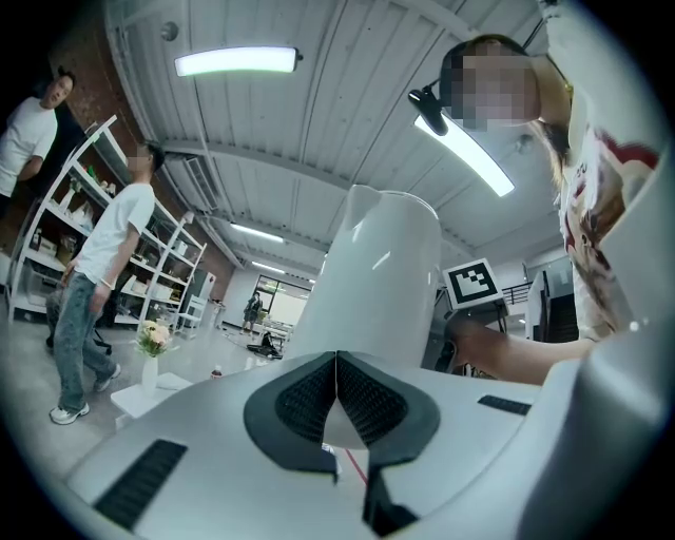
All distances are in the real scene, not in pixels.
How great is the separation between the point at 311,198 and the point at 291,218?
0.814 m

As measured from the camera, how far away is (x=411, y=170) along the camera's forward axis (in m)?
1.684

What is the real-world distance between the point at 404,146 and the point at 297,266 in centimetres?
462.3

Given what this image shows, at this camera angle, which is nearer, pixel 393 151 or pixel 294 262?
pixel 393 151

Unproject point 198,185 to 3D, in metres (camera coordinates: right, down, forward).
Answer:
(-2.466, -1.570, 2.088)

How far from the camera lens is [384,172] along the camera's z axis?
182.0 centimetres

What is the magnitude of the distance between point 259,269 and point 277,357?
367.7 cm

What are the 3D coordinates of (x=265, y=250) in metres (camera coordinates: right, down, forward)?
(-2.376, -0.745, 4.966)

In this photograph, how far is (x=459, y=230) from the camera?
2368 mm

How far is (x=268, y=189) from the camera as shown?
2.485 meters

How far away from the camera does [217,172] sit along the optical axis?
2161mm

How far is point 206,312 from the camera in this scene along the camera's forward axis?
13.613 ft

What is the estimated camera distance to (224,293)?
18.303 feet

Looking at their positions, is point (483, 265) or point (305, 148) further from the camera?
point (305, 148)

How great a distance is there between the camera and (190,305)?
268.8cm

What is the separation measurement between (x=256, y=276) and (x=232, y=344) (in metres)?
2.956

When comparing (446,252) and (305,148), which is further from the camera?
(446,252)
